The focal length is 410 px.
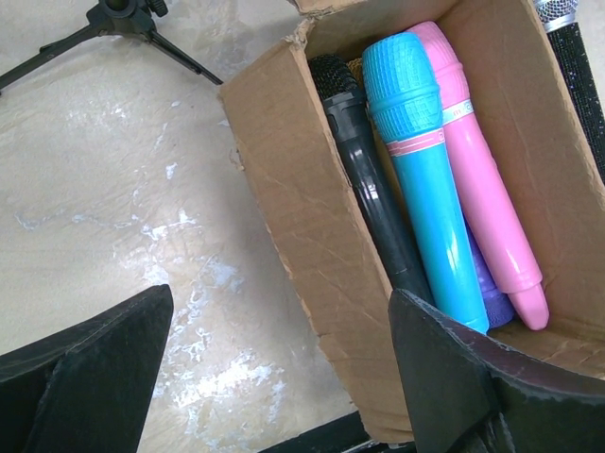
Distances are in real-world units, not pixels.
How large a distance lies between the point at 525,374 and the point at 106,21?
0.305 m

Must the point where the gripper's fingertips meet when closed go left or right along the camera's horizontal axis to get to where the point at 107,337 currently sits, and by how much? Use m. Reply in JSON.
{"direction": "left", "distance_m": 0.038}

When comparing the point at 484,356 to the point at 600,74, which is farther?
the point at 600,74

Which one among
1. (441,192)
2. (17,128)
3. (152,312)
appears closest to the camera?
(152,312)

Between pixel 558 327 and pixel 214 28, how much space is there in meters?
0.346

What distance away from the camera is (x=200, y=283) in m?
0.320

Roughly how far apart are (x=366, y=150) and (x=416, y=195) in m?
0.044

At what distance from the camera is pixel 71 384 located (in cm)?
8.1

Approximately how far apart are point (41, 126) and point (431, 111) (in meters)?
0.274

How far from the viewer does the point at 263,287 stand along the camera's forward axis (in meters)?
0.331

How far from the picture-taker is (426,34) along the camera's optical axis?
271 millimetres

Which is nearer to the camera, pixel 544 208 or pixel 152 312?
pixel 152 312

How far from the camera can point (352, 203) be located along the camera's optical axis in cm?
20.7

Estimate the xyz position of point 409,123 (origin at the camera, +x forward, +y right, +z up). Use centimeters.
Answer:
(24.9, 6.5, 6.3)

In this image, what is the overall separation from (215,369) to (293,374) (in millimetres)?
64

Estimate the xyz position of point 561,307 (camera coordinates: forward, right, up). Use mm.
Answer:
(292, 187, -58)

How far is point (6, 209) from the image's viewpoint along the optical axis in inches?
11.46

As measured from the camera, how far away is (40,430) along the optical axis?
71mm

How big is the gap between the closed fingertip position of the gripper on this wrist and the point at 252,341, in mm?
196

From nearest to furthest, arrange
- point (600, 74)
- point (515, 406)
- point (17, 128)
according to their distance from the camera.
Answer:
point (515, 406), point (17, 128), point (600, 74)

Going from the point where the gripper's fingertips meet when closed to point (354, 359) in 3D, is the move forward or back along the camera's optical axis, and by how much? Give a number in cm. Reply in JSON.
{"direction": "forward", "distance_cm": 9.3}

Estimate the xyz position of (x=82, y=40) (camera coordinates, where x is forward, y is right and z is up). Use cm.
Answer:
(28.1, -15.3, 13.0)

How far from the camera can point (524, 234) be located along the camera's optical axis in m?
0.294

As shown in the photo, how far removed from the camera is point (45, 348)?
8.6 cm

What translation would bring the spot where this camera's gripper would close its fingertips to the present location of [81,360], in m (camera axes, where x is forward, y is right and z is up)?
(-0.063, -0.039, -0.003)

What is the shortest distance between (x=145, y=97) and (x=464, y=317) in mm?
281
